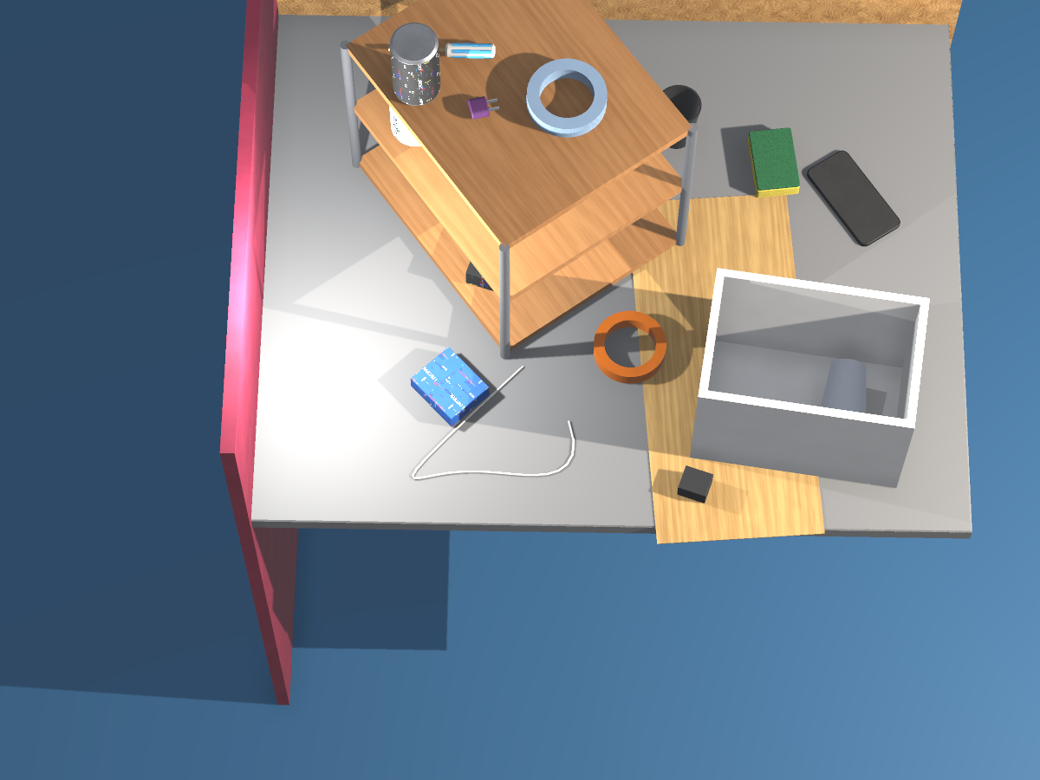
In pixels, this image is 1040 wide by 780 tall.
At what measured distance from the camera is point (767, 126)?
4683 mm

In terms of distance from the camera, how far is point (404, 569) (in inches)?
207.85

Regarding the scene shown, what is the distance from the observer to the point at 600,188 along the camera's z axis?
424.6cm

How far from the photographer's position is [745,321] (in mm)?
4458

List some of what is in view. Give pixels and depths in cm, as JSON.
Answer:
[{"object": "block", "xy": [695, 484], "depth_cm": 441.8}, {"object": "phone", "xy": [853, 198], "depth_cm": 462.5}]

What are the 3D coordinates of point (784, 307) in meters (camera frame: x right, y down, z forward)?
(0.376, -0.118, 4.396)

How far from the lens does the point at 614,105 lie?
14.078 feet

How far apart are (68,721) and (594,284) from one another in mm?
1275

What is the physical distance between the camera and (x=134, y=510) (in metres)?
5.322

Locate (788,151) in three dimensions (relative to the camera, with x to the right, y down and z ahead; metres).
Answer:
(0.402, -0.357, 4.630)

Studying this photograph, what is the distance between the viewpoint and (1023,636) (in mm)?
5233

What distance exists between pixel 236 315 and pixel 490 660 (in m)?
1.165

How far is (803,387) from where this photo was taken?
4.505 metres

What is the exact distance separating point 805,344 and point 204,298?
139.0 cm

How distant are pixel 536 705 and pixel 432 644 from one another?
0.677 feet

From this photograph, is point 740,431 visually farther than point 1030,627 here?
No

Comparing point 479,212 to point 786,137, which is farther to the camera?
point 786,137

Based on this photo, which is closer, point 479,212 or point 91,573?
point 479,212
